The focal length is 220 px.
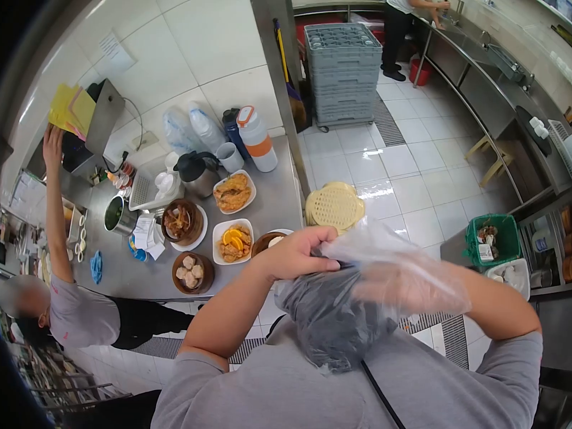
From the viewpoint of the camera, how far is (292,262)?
0.34 metres

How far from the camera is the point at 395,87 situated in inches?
77.42

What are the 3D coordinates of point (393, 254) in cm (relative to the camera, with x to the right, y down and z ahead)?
(14.3, 5.4, 26.6)

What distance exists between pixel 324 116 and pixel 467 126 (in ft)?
4.67

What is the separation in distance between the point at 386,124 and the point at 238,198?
67.75 inches

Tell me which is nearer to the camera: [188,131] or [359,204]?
[188,131]

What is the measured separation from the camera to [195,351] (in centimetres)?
32.8

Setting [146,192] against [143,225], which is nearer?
[143,225]

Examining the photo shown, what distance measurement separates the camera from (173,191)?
77.1cm

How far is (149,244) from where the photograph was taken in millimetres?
760

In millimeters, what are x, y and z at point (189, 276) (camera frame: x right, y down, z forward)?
(-330, 207, 672)

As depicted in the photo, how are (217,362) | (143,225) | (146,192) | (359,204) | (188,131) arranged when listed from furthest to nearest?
(359,204)
(146,192)
(143,225)
(188,131)
(217,362)

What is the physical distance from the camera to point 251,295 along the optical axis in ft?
1.17

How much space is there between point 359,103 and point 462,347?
7.202ft

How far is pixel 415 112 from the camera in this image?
1775 millimetres

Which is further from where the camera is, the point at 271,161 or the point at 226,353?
the point at 271,161

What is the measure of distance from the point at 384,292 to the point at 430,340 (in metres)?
1.54

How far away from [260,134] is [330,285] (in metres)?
0.53

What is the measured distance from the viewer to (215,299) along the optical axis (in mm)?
376

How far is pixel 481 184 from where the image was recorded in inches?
52.92

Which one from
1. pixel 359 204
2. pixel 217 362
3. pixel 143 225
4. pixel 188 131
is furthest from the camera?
pixel 359 204

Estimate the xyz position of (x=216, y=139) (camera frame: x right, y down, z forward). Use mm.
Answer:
(-264, -272, 754)

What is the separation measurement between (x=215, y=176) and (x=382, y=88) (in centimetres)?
215.0
